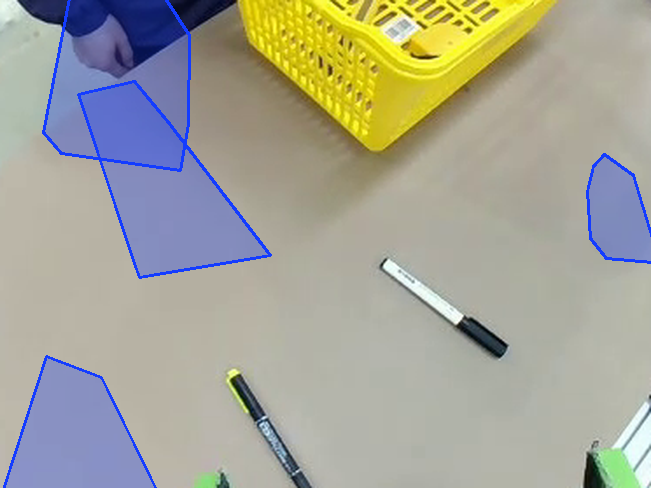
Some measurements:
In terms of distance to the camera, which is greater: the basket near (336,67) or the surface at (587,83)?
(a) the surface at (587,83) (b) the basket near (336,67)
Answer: (a)
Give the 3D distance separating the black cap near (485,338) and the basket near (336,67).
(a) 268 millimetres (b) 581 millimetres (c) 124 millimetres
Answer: (a)
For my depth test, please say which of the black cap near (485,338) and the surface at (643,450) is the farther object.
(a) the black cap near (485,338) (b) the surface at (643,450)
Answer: (b)
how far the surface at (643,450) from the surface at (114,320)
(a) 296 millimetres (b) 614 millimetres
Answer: (b)
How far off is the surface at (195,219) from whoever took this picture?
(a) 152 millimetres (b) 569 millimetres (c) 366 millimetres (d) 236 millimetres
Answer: (b)
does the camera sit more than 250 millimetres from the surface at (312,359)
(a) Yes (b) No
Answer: (a)
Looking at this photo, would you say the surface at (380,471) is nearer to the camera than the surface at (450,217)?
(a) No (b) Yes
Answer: (b)
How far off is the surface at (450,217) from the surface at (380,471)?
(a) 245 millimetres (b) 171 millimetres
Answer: (a)
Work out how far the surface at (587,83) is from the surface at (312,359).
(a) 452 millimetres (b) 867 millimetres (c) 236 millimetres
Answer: (a)
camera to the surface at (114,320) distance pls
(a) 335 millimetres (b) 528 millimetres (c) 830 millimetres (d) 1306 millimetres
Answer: (b)
